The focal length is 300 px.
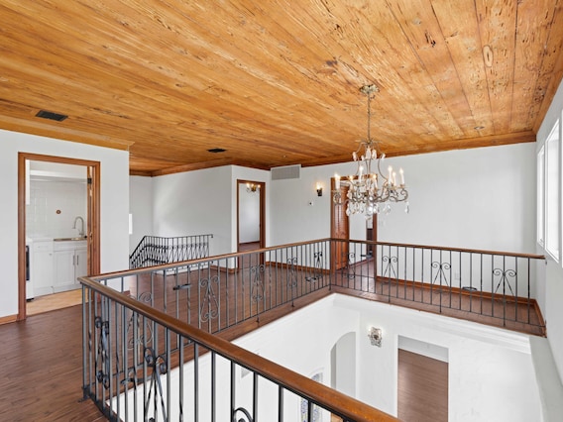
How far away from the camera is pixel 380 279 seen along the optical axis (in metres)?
5.70

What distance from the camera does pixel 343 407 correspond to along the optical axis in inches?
32.4

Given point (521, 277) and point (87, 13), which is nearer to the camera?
point (87, 13)

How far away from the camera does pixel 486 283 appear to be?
4.67 metres

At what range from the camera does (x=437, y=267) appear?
510cm

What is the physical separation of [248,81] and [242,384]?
362 cm

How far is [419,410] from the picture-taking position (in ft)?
20.2

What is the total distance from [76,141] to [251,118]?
264cm

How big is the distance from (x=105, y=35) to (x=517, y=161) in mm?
5317

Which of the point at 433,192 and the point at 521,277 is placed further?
the point at 433,192

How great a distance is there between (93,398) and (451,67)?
3.76m

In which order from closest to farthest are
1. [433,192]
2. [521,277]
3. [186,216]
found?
1. [521,277]
2. [433,192]
3. [186,216]

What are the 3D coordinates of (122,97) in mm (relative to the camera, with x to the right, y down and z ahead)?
(-1577, -1129, 3020)

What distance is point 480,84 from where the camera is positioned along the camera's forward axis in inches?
105

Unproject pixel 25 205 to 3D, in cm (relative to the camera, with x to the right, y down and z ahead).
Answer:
(-329, -7, 396)

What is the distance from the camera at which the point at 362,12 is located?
5.55ft

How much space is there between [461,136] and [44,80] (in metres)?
5.27

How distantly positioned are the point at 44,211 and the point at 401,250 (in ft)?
24.0

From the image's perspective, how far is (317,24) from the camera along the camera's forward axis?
181 centimetres

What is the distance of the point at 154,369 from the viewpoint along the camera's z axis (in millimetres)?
1593

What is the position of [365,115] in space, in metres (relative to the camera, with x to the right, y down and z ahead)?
(1.02, -1.15, 3.54)

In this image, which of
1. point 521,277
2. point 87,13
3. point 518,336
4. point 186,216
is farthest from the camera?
point 186,216
